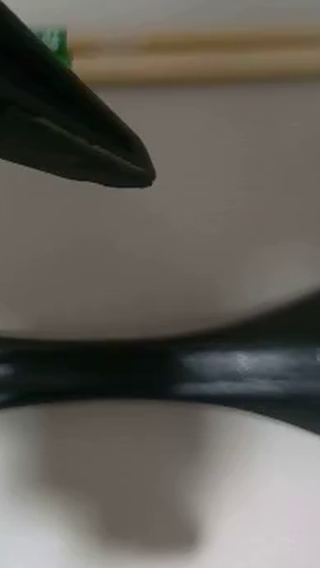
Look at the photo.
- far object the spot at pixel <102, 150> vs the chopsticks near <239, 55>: the chopsticks near <239, 55>
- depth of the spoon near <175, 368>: 146 millimeters
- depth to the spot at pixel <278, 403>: 147 millimeters
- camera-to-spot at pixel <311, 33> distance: 167 millimeters
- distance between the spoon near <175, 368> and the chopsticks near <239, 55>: 93 millimeters
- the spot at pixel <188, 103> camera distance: 169 millimeters
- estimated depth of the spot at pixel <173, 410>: 158 millimeters
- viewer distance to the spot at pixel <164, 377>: 147 millimeters
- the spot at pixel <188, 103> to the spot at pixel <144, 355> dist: 78 millimeters
